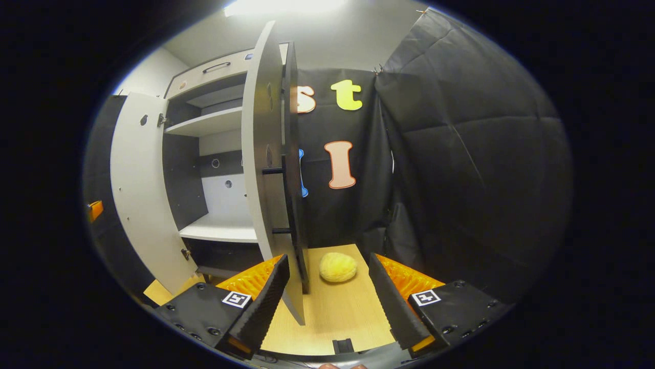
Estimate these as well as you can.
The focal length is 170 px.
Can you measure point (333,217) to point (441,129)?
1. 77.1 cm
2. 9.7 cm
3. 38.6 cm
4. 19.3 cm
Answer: 1
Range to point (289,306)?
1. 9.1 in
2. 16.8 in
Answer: 1
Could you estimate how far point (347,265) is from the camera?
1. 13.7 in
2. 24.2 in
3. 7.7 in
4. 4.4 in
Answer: 2
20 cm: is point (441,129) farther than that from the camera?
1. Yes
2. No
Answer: 1
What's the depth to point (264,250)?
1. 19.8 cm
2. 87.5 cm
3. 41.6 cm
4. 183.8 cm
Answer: 1
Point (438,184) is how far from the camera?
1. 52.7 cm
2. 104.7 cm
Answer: 1
